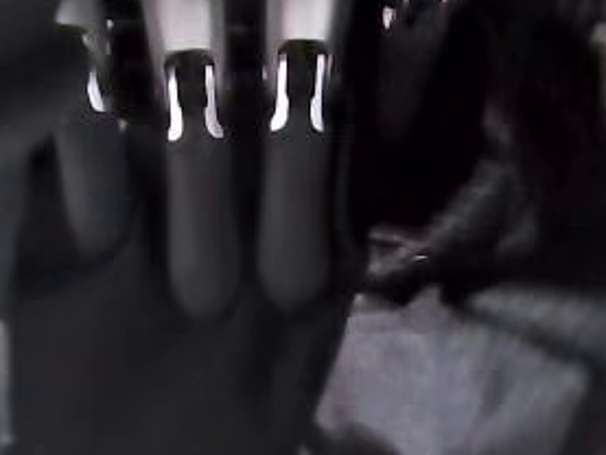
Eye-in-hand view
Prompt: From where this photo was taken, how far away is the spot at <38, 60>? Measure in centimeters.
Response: The spot at <38, 60> sits about 5.8 centimeters away.

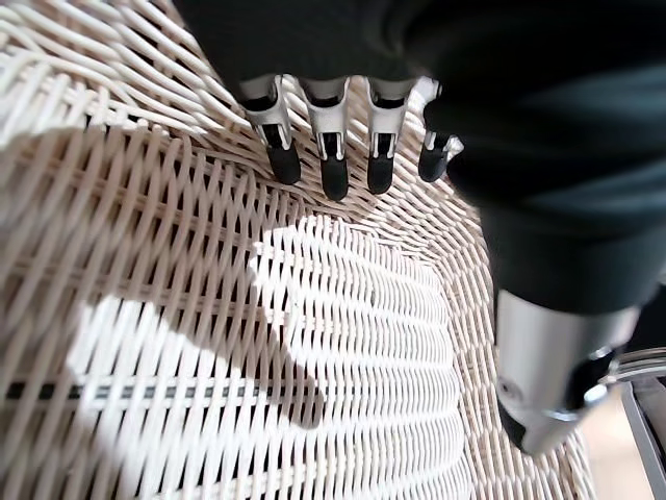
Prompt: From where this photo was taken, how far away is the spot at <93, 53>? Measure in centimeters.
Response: The spot at <93, 53> sits about 10.9 centimeters away.

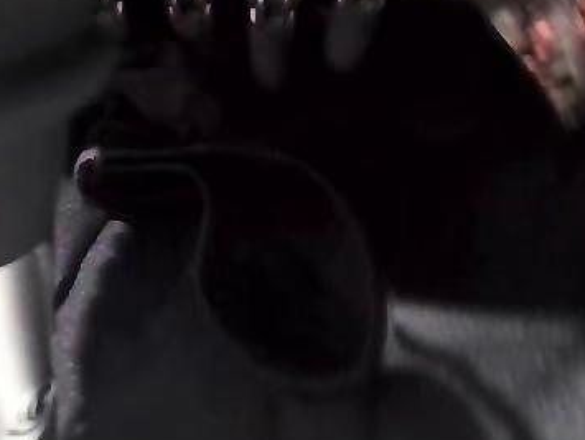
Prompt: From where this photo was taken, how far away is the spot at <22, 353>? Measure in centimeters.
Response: The spot at <22, 353> sits about 7.6 centimeters away.

